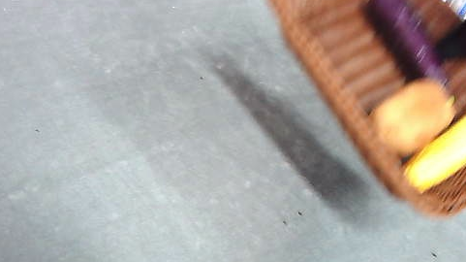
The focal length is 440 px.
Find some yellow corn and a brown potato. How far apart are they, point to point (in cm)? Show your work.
Yellow corn: pixel (452, 147), depth ~ 42.3 cm
Brown potato: pixel (413, 116), depth ~ 43.2 cm
Difference across the image ~ 4.6 cm
Depth difference = 43.2 - 42.3 = 0.9 cm
Distance = sqrt(difference across the image**2 + depth difference**2) = sqrt(4.6**2 + 0.9**2) = 4.7 cm
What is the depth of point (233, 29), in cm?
69.8
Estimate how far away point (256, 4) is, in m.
0.757
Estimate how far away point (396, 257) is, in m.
0.504
